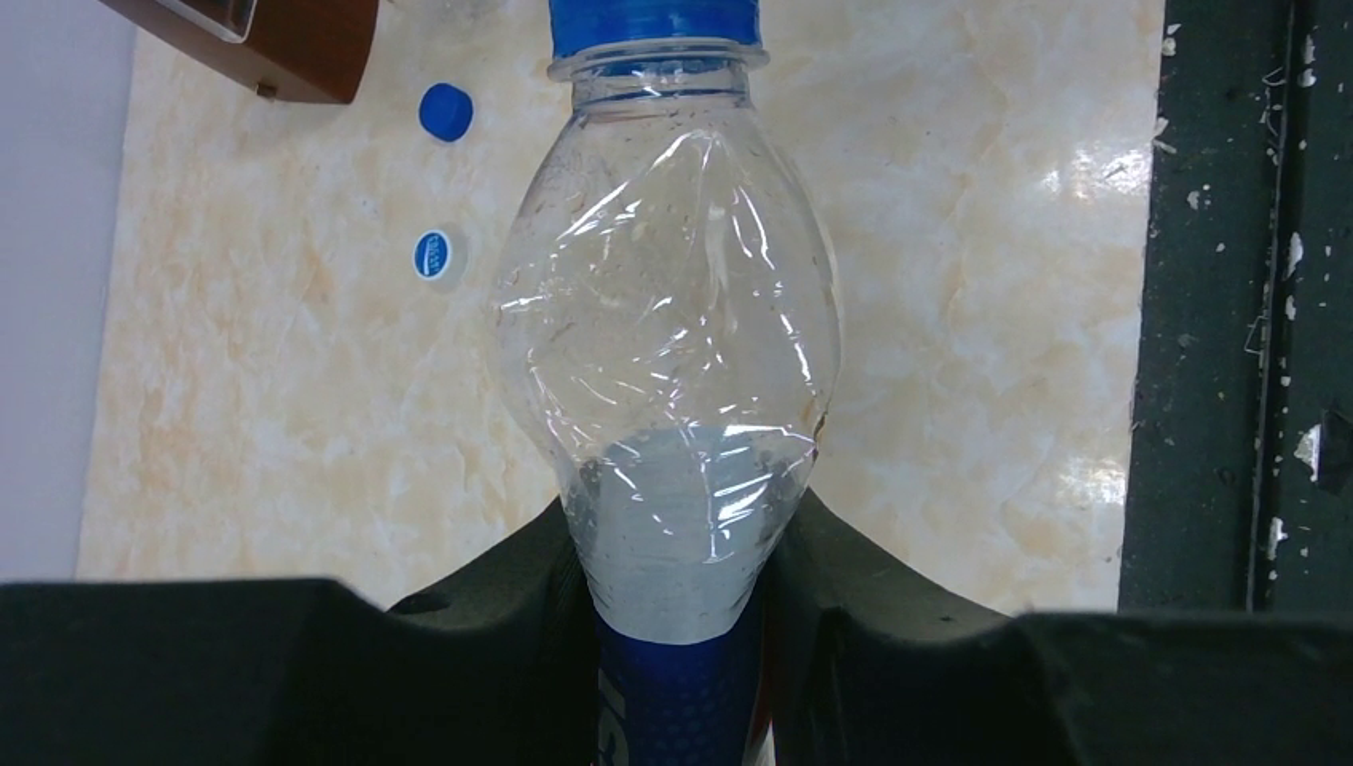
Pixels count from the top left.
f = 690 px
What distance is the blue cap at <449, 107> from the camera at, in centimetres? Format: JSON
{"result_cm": 38.3}
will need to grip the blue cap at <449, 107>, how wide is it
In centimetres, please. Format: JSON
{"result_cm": 3.0}
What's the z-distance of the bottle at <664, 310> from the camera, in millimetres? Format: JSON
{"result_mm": 88}
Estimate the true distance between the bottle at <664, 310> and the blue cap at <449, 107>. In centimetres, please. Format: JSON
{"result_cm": 35.3}
